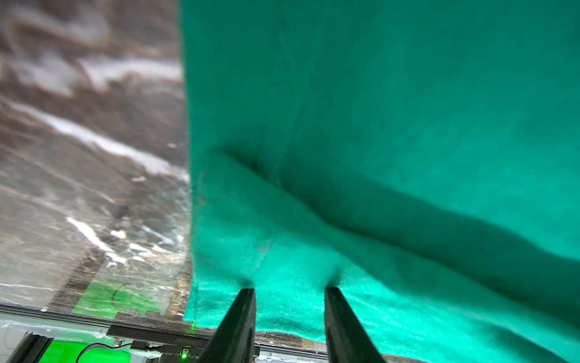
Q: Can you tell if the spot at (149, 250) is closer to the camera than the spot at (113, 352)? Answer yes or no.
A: Yes.
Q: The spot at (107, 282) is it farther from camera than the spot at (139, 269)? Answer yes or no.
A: Yes.
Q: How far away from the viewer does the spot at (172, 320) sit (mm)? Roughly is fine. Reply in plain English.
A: I'd estimate 211 mm.
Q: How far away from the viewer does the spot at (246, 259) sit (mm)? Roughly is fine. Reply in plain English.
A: 84 mm, roughly.
